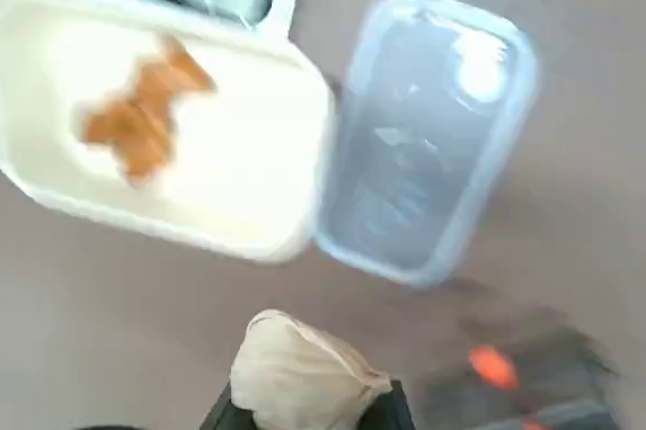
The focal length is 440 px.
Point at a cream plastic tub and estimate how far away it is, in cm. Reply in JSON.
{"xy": [240, 190], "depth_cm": 30.3}
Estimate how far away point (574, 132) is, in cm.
28.8
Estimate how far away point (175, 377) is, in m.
0.438
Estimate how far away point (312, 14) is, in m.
0.288
